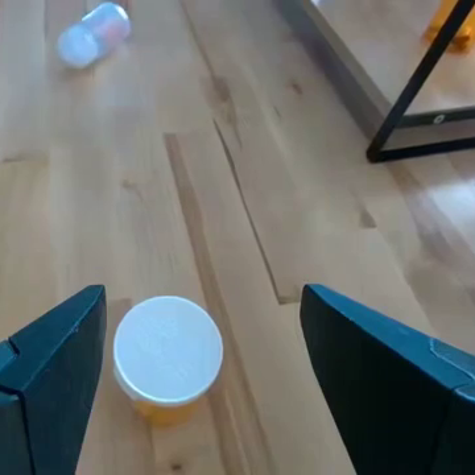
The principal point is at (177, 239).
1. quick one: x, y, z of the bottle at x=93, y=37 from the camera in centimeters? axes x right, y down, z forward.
-6.9, -17.0, 36.2
